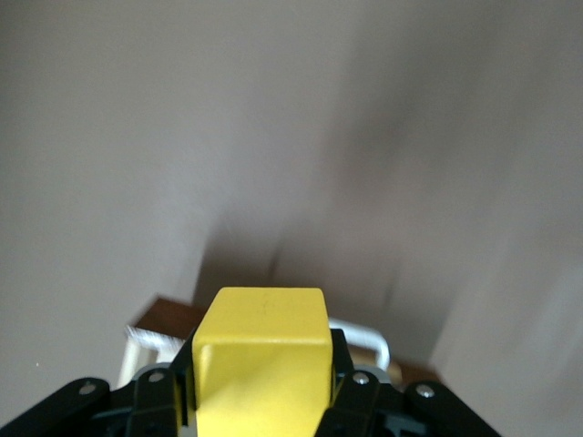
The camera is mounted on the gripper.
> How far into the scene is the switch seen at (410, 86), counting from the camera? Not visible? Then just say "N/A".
N/A
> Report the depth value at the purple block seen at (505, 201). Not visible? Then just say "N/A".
N/A
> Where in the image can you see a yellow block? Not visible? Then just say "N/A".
(263, 360)
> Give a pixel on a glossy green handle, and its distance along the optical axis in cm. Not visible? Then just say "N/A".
N/A
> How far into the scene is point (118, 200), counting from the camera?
46.3 centimetres
